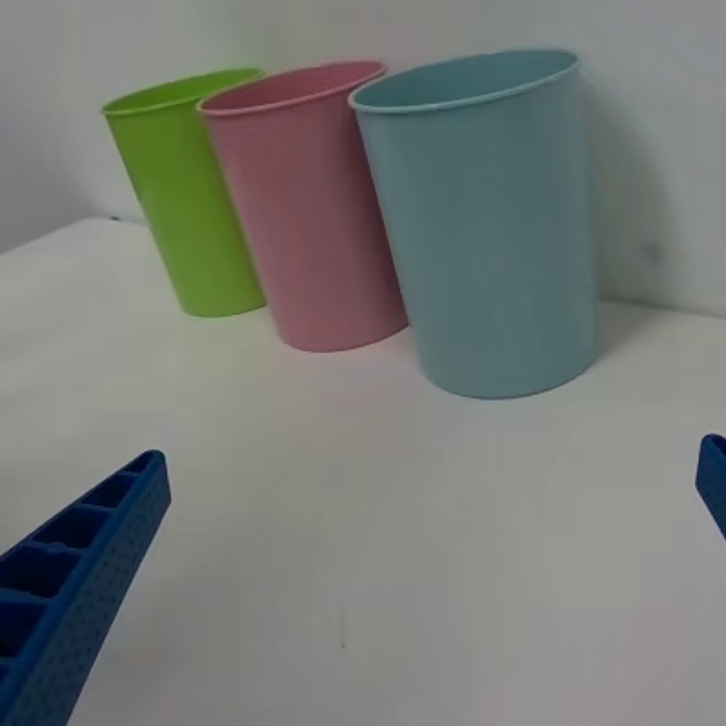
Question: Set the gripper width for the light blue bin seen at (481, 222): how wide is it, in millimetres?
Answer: The span of the light blue bin seen at (481, 222) from edge to edge is 143 mm.

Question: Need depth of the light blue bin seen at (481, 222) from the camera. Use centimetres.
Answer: The light blue bin seen at (481, 222) is at a depth of 46.3 cm.

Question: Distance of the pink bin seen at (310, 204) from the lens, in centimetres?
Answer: The pink bin seen at (310, 204) has a depth from the camera of 56.9 cm.

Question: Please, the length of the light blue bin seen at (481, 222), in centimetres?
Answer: Taking its longest dimension, the light blue bin seen at (481, 222) measures about 26.7 cm.

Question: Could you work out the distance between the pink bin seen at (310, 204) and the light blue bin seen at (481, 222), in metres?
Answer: Measured point to point, the pink bin seen at (310, 204) and the light blue bin seen at (481, 222) are 0.167 m apart.

